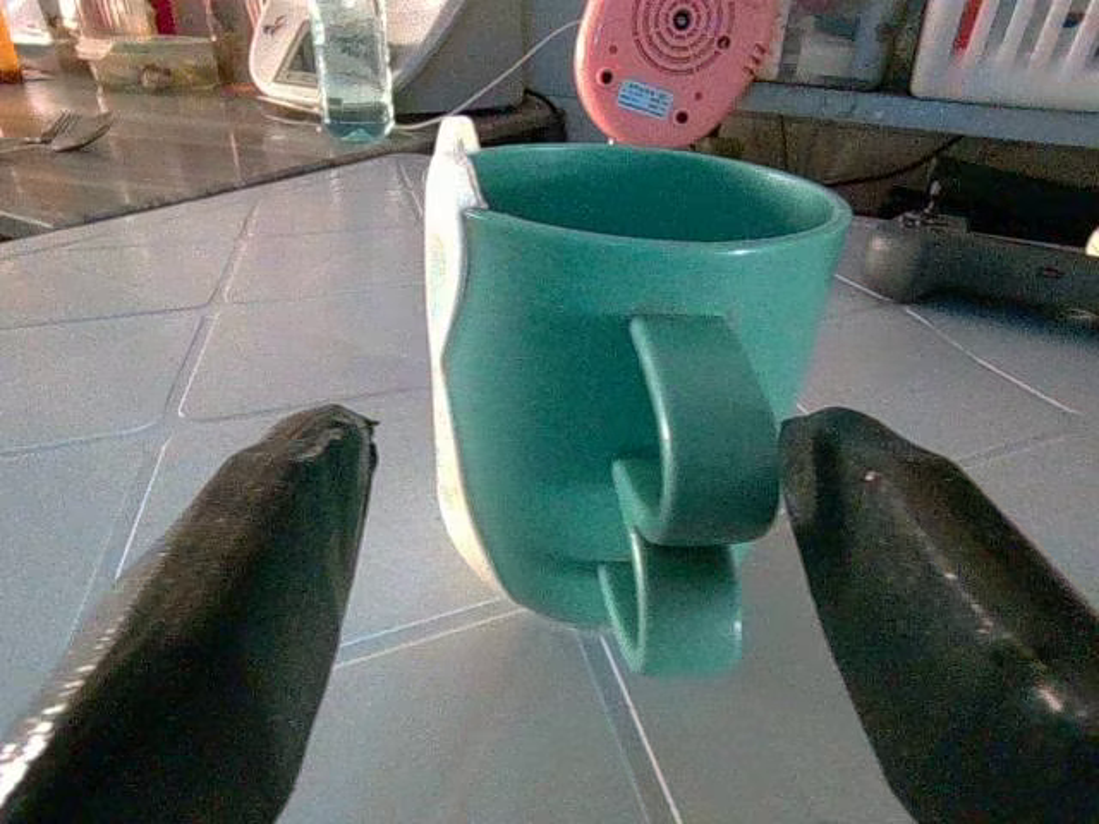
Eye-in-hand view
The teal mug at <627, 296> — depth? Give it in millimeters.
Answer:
It's roughly 99 millimeters from the lens.
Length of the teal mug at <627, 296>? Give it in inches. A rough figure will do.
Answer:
I'd say 4 inches.
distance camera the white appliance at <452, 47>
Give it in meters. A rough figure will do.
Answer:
Estimated at 0.69 meters.
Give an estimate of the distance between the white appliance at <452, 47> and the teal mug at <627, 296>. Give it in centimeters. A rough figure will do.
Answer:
roughly 69 centimeters
